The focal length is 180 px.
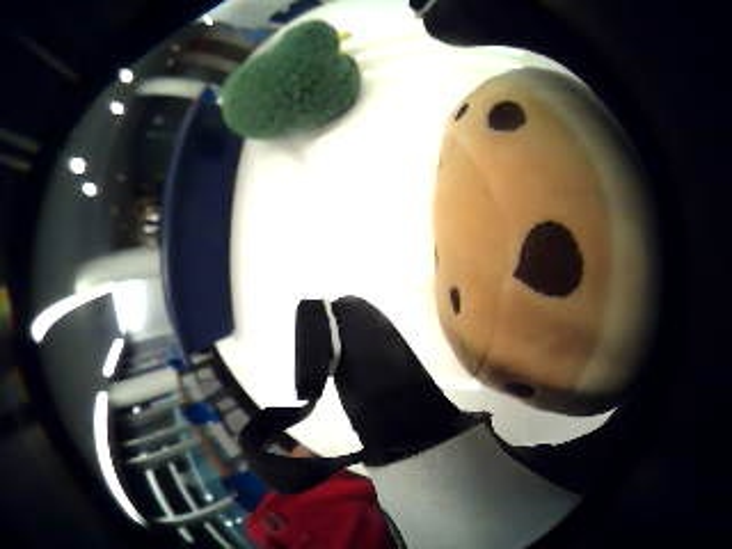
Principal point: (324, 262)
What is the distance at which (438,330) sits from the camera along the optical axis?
9.8 cm

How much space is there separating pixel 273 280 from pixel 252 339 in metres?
0.114

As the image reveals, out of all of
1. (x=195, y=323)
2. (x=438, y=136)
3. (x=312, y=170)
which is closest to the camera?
(x=438, y=136)

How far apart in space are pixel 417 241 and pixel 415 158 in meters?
0.055

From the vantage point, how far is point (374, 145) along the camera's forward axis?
11.4cm

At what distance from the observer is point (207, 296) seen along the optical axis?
0.222 m

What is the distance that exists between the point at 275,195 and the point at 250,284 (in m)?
0.119

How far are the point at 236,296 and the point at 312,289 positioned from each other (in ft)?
0.505

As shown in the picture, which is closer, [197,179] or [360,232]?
[360,232]

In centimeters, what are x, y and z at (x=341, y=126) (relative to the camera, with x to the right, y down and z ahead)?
(1.4, -11.7, 12.8)

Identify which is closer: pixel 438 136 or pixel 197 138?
pixel 438 136

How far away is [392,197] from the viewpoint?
0.366 ft

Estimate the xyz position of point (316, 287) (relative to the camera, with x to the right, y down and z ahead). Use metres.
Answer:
(-0.008, 0.021, 0.157)

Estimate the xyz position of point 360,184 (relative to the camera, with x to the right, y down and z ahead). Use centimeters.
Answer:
(2.6, -5.9, 12.4)

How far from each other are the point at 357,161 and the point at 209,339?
299 millimetres

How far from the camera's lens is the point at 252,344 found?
239mm

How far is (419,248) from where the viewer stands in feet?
0.342

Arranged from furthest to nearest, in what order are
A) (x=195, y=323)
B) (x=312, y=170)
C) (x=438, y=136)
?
(x=195, y=323)
(x=312, y=170)
(x=438, y=136)

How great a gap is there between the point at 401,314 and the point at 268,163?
0.208 meters

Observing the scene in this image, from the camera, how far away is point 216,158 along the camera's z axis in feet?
0.638

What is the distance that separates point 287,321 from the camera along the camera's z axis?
18.5 cm

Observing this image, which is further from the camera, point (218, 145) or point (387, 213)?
point (218, 145)

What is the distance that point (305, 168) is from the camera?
15.4 cm
